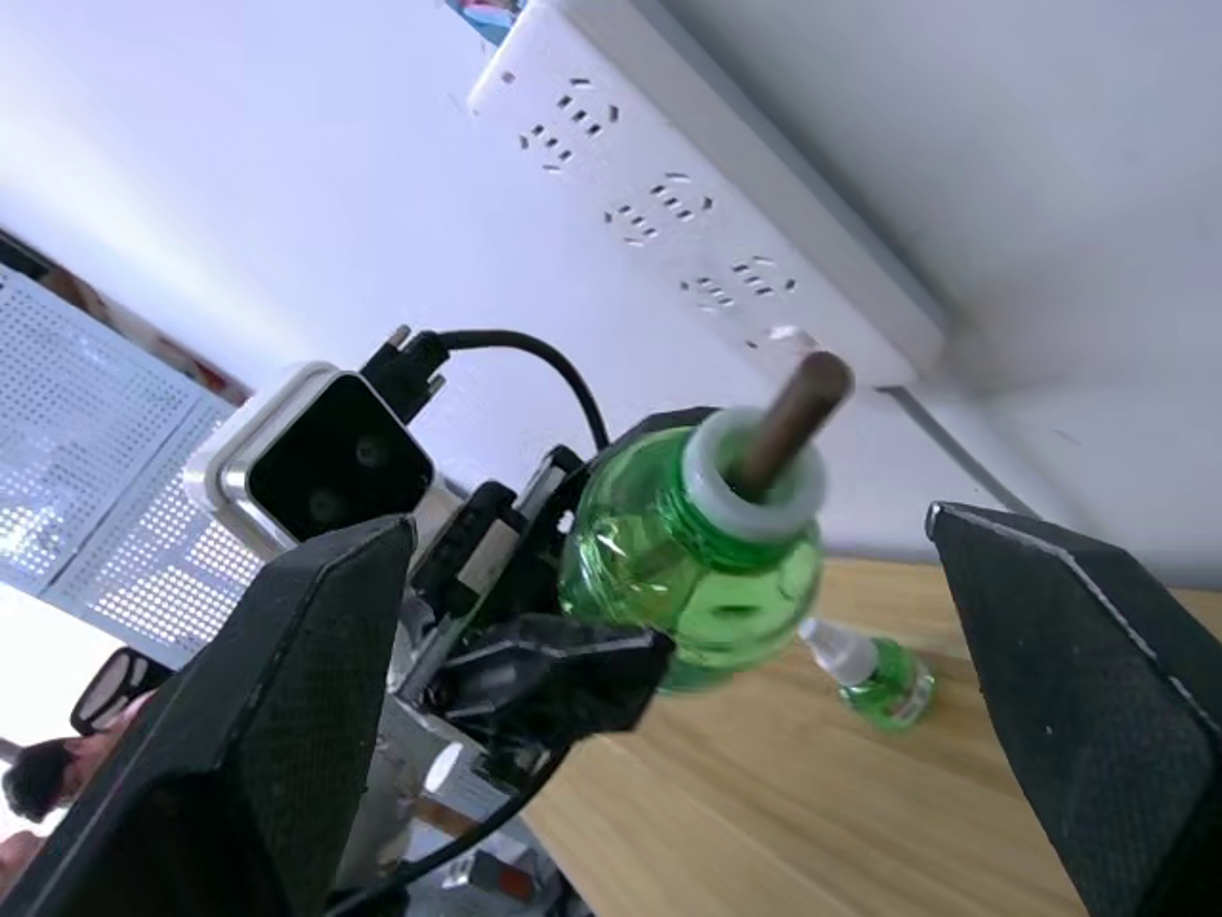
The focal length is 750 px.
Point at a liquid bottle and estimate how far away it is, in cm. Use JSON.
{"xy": [884, 682], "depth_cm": 38.1}
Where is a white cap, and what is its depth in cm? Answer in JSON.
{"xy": [846, 654], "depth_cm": 37.9}
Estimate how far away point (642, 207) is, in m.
0.26
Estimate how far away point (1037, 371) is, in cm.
27.0
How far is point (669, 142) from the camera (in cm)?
22.7
